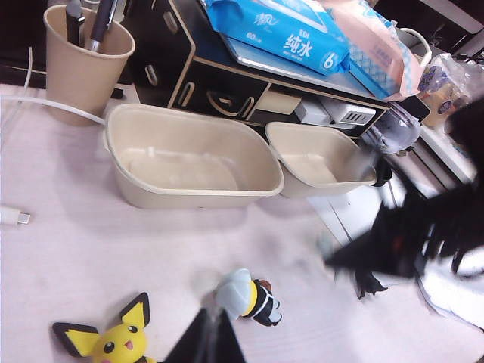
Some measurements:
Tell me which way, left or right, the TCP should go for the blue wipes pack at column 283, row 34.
Right.
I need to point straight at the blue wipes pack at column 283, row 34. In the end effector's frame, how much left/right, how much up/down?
0.045 m right, 0.037 m up.
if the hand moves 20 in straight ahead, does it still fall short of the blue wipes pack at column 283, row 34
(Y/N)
N.
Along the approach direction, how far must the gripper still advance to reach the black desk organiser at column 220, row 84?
About 0.307 m.
